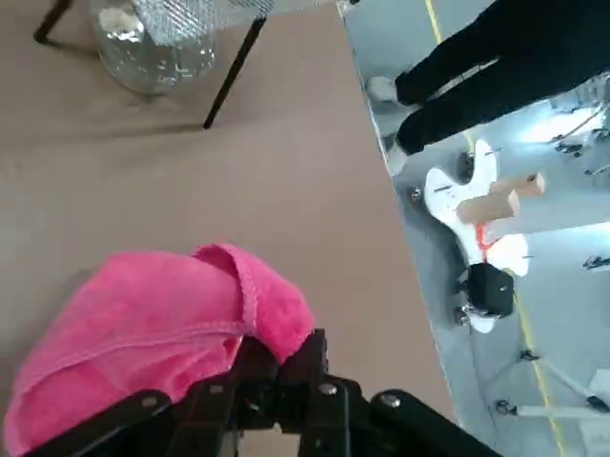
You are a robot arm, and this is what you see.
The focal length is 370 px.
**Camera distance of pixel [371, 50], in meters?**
1.714 meters or so.

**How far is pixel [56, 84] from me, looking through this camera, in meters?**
Its depth is about 0.229 meters.

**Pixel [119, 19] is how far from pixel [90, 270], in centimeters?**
~15.7 centimeters

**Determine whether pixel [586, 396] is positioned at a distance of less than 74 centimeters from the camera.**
No.

